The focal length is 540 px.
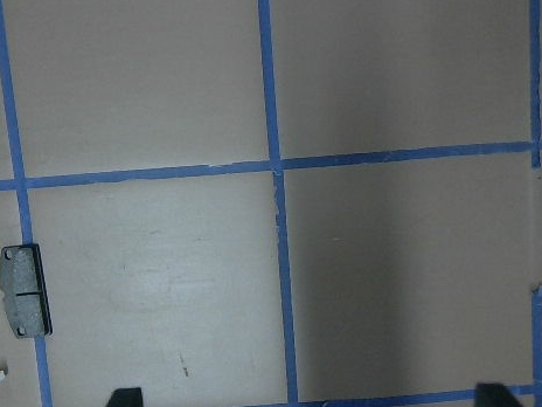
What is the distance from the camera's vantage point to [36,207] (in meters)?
0.503

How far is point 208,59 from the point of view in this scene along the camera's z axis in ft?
1.607

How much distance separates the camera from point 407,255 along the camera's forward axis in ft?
1.692

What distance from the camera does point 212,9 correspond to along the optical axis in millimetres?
485

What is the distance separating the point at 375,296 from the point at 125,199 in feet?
0.832

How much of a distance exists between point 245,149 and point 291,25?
11.8 centimetres

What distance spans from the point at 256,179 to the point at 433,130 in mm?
170

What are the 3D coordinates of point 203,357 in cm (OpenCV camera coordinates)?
(-6.5, 14.9, 52.4)

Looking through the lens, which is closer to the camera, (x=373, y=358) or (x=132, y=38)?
(x=132, y=38)

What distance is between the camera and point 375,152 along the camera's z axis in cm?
50.4

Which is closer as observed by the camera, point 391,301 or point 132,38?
point 132,38

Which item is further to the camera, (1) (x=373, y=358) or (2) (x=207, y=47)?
(1) (x=373, y=358)

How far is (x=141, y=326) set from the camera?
1.702 ft

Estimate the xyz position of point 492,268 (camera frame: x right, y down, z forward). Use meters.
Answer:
(0.211, 0.062, 0.519)

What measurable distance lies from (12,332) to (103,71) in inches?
10.36

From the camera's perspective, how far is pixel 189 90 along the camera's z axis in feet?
1.617

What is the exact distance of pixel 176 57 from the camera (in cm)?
48.9

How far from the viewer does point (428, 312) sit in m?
0.523

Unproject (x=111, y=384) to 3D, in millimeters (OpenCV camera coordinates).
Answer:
(-155, 175, 525)

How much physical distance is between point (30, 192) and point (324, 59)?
0.297 meters

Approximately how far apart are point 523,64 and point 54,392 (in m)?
0.540
